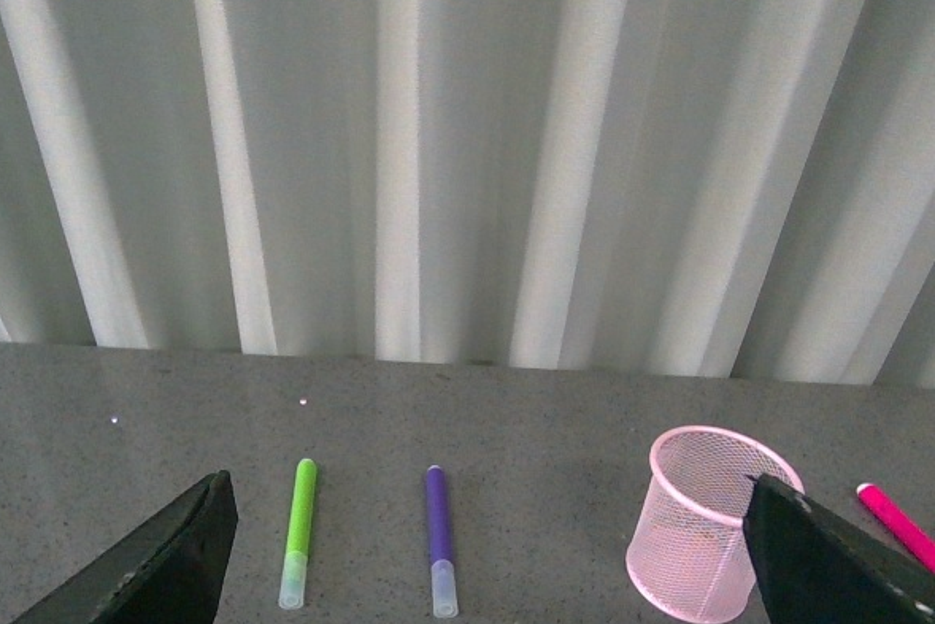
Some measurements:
depth of the purple pen near <438, 539>: 451 millimeters
wrist cam up-down from the tool axis to the purple pen near <438, 539>: 262 millimeters down
the lime-green marker near <297, 532> depth along approach from the fingertips: 252 millimeters
the lime-green marker near <297, 532> left-right relation to gripper: left
